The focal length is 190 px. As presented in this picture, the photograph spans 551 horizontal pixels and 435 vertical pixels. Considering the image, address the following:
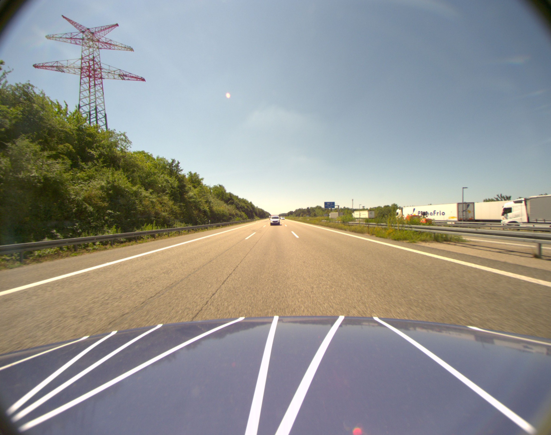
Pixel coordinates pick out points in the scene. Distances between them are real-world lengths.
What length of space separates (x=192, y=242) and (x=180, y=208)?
44.6 feet

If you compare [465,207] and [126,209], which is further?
[465,207]

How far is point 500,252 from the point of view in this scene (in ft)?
25.6

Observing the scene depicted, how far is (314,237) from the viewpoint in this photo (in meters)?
14.5

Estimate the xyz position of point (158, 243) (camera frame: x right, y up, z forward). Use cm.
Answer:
(-849, -168, 1389)

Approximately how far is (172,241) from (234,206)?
4705cm

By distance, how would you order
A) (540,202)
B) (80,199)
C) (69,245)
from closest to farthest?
1. (69,245)
2. (80,199)
3. (540,202)

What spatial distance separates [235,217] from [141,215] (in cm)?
3763

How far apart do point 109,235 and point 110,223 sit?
160cm

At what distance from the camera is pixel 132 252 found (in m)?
10.1

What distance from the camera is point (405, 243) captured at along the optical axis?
396 inches

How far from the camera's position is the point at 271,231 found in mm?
21694

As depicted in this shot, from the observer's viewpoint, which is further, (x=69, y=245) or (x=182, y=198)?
(x=182, y=198)

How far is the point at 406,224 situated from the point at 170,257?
42.9ft

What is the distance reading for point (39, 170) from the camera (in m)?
11.1

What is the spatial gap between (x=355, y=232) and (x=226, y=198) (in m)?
52.5

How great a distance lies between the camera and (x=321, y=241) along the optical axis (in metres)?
12.4

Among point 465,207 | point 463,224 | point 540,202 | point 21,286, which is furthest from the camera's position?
point 465,207

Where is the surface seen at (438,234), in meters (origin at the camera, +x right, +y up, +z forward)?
(7.81, -0.73, 9.33)

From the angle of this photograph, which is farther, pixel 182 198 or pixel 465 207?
pixel 465 207

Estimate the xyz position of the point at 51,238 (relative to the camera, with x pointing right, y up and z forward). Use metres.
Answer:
(-11.86, -1.00, 10.21)

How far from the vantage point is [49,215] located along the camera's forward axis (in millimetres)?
10829

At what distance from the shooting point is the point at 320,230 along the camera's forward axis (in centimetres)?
2128
